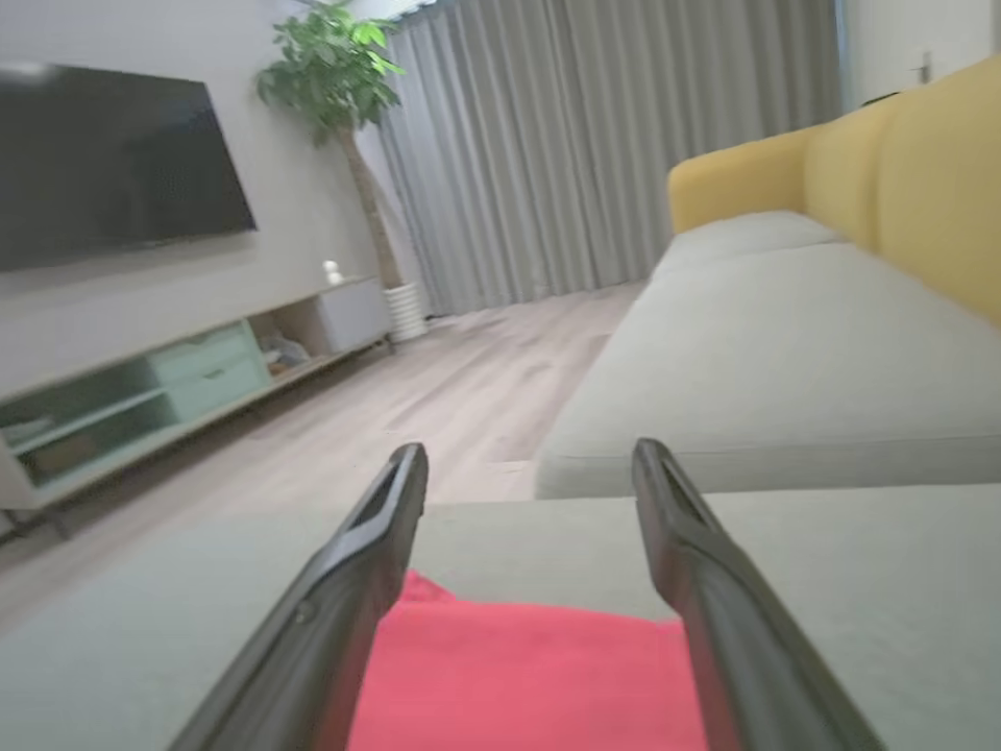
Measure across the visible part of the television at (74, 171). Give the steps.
Real span ≈ 72.2 cm
Opposite edges: (57, 65), (89, 257)
Span in pixels = √((89 − 57)² + (257 − 65)²) = 195 px
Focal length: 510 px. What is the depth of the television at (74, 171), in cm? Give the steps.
Distance = focal length × real span ÷ span in pixels = 510 × 72.2 ÷ 195 = 188.8 cm
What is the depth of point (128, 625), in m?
0.381
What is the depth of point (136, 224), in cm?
200.5
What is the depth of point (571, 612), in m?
0.224
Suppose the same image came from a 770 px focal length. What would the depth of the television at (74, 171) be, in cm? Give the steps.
Distance = focal length × real span ÷ span in pixels = 770 × 72.2 ÷ 195 = 285.1 cm
